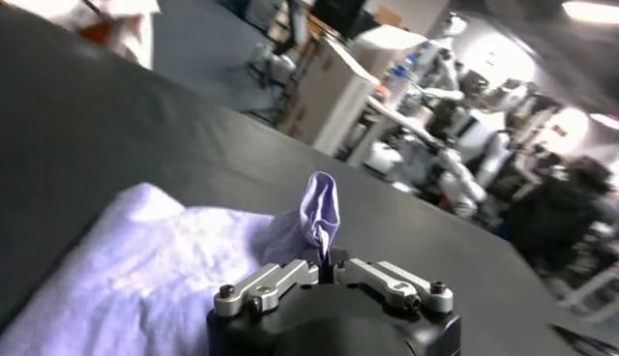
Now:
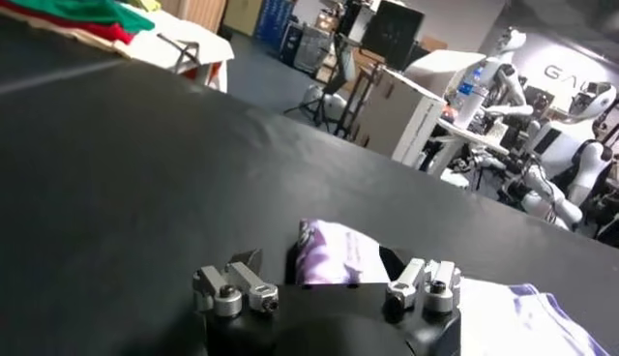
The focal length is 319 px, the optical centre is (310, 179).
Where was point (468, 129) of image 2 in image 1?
[398, 110]
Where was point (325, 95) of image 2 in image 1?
[273, 56]
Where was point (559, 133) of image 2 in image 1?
[476, 121]
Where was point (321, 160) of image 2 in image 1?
[217, 141]
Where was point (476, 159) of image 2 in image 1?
[406, 137]
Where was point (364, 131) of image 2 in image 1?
[302, 101]
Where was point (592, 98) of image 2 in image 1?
[506, 92]
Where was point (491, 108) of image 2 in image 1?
[427, 90]
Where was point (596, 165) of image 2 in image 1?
[500, 154]
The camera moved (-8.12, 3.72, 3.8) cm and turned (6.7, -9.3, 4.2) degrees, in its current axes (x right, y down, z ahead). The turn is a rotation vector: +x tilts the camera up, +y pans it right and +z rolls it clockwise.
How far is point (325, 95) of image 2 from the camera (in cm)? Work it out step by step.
Match in image 1: (273, 56)
Lens distortion: small
Corrected for the turn = (273, 56) rotated by (-6.7, 9.3, -4.2) degrees = (318, 99)
Disparity in x = 318 - 325 = -7 px, too small to triangulate
Depth by eye: about 378.9 cm
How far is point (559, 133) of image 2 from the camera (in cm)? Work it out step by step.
Match in image 1: (476, 121)
Lens distortion: small
Corrected for the turn = (476, 121) rotated by (-6.7, 9.3, -4.2) degrees = (541, 140)
Disparity in x = 541 - 559 = -18 px
Pixels from centre = 541 - 310 = 231 px
Depth = (focal length * move right - pixels from centre * move ahead) / disparity = (319 * (-8.12) - 231 * 3.8) / (-18) = (-2590.28 - 877.8) / (-18) = -3468.08 / (-18) = 192.7 cm
